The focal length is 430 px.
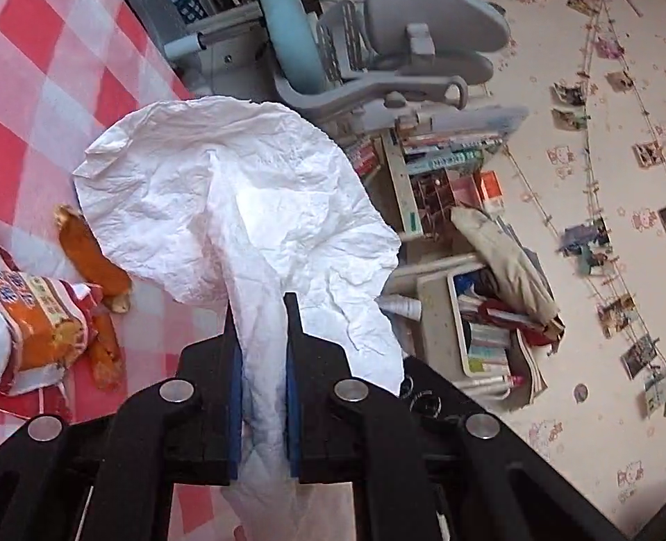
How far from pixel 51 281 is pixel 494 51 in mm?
904

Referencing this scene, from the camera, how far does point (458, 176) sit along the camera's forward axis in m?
1.196

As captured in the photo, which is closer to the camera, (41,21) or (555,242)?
(41,21)

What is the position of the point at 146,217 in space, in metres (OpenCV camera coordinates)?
(-0.051, -0.014, 0.110)

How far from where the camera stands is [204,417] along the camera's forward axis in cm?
7.0

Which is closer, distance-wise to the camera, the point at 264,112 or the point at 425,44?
the point at 264,112

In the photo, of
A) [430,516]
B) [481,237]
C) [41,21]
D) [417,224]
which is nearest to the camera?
[430,516]

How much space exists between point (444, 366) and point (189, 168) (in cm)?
92.9

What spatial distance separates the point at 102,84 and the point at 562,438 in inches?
54.39

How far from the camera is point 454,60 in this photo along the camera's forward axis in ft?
2.693

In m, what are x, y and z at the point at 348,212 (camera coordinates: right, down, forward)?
(0.005, -0.017, 0.127)

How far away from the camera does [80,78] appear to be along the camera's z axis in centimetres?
25.0

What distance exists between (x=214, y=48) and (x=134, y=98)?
1.031 metres

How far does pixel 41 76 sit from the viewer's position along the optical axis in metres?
0.206

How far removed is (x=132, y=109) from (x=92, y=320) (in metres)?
0.206

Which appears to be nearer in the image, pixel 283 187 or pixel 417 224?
pixel 283 187

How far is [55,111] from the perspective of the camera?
223 millimetres

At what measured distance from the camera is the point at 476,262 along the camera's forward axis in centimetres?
99.5

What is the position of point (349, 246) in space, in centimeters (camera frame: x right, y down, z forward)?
(0.5, -0.7, 12.7)

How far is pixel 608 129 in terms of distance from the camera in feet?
4.180

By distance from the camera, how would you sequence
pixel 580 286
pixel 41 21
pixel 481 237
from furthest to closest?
1. pixel 580 286
2. pixel 481 237
3. pixel 41 21

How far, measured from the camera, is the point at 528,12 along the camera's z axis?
1471 mm

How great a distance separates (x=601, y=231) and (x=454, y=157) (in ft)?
1.914
